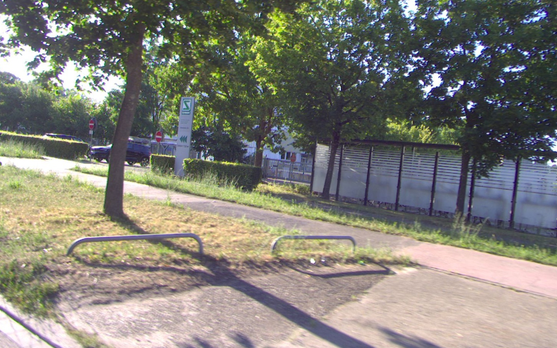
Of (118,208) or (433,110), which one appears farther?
(433,110)

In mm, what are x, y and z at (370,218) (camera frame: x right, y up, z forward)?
(2687, -1250, 10925)

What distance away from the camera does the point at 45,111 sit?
63026 mm

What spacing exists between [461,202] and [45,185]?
1352 cm

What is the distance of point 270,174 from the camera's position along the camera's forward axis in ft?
133

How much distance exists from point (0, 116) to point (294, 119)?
73.0 m

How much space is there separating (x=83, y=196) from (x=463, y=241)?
31.3ft

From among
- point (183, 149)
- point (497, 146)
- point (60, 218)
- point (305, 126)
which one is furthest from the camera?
point (183, 149)

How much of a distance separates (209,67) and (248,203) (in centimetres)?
520

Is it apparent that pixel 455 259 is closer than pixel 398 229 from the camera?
Yes

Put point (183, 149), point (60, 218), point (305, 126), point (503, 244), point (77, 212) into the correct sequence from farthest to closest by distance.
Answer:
1. point (183, 149)
2. point (305, 126)
3. point (503, 244)
4. point (77, 212)
5. point (60, 218)

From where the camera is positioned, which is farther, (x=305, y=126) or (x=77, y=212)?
(x=305, y=126)

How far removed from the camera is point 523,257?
7.38 metres

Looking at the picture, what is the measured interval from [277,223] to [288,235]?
5.16 feet

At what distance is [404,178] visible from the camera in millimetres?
16410

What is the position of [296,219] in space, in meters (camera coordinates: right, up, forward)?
(0.49, -1.14, 9.88)

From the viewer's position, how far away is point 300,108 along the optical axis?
14851 millimetres

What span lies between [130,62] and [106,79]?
0.61m

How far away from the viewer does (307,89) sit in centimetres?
1415

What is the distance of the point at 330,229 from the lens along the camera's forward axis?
884cm

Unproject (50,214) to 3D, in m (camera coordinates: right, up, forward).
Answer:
(-4.19, -0.73, 7.31)

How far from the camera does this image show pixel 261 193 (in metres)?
16.5

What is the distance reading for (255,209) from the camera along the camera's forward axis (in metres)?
10.8
